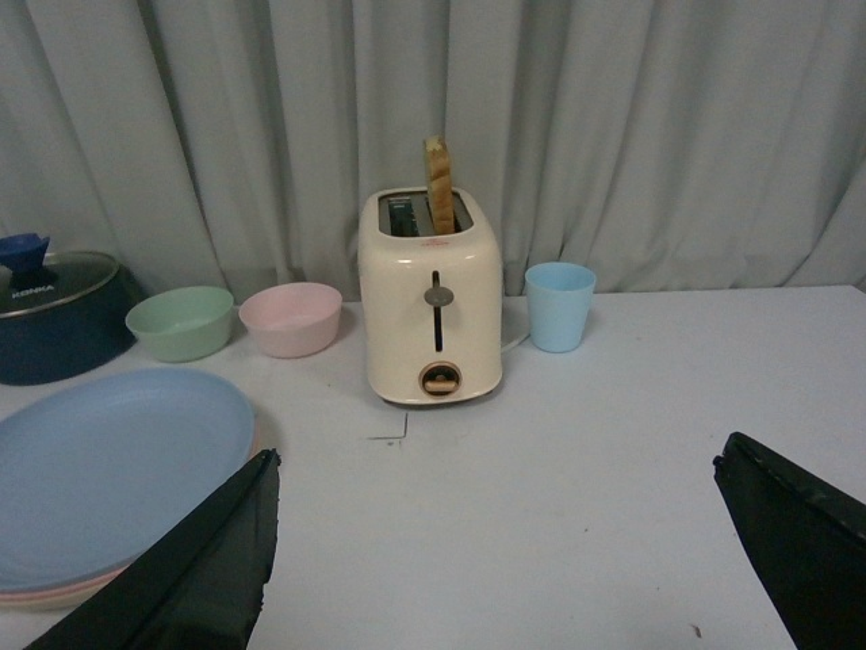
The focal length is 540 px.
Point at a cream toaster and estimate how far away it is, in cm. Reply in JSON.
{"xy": [430, 287], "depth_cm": 45.5}
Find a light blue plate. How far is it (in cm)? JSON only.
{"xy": [106, 461], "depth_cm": 47.5}
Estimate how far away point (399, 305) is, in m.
0.472
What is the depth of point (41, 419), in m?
0.502
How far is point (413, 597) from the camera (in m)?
0.355
